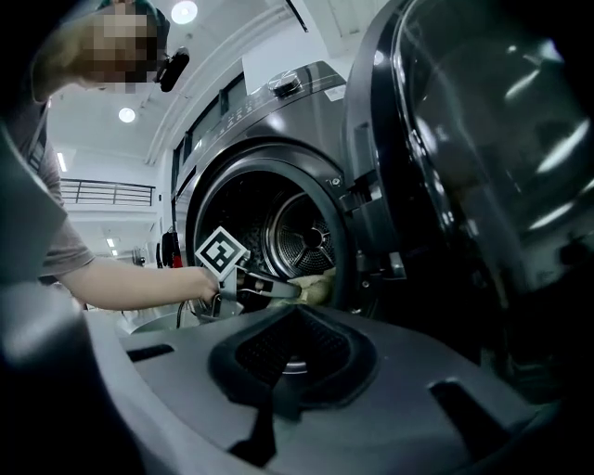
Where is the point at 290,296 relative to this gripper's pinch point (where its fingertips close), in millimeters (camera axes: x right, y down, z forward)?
(-3, 54, 123)

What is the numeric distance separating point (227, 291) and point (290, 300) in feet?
0.349

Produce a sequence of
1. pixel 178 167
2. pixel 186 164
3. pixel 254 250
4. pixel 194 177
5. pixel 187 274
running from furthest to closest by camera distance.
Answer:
pixel 178 167 → pixel 254 250 → pixel 186 164 → pixel 194 177 → pixel 187 274

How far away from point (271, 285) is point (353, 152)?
0.217 meters

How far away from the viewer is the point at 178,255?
93.17 inches

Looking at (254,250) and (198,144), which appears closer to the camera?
(198,144)

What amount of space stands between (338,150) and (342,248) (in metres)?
0.131

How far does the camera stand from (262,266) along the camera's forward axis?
728 mm

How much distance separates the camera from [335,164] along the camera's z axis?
0.565 ft

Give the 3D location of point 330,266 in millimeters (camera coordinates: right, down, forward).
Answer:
(164, 156, 653)

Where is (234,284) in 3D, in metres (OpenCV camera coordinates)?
(-0.098, 0.079, 0.202)

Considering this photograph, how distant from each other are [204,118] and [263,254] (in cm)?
441.9

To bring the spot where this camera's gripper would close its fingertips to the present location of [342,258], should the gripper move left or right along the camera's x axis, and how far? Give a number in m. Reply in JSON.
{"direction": "right", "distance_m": 0.069}

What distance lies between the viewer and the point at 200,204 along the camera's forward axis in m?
0.325

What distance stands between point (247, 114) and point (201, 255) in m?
0.290

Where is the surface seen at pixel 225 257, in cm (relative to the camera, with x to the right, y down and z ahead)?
(-11.4, 3.7, 20.8)

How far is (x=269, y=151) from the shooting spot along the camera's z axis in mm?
224

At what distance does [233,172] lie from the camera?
0.268 meters

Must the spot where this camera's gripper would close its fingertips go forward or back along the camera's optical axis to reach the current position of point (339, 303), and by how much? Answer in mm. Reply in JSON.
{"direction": "forward", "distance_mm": 79}

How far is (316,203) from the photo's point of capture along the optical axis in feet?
0.640

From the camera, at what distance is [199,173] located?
0.296 metres

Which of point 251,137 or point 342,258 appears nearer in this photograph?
point 342,258

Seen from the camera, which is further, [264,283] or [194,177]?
[194,177]

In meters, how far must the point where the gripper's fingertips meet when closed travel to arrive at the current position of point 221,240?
0.165

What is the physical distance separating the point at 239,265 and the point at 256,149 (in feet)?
0.695

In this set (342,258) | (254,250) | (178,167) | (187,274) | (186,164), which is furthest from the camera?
(178,167)

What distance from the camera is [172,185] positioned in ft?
10.424
